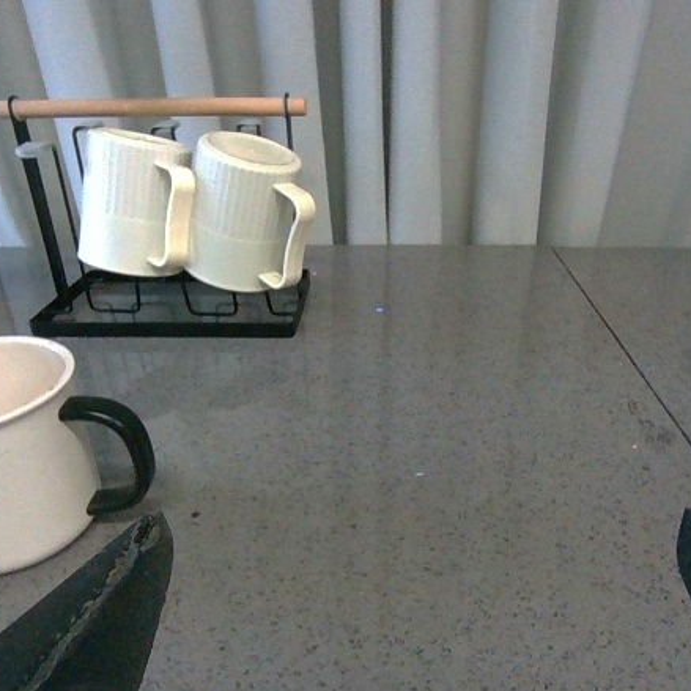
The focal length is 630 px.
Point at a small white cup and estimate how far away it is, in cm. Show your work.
Location: (139, 180)
Opposite edges: (131, 274), (142, 134)
Span in pixels = √((142 - 131)² + (274 - 134)²) = 140 px
True span ≈ 10.1 cm
Distance from the camera = focal length × true span / span in pixels = 630 × 10.1 / 140 = 45.5 cm
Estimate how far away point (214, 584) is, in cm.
29.3
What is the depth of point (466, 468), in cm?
36.8
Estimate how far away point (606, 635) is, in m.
0.267
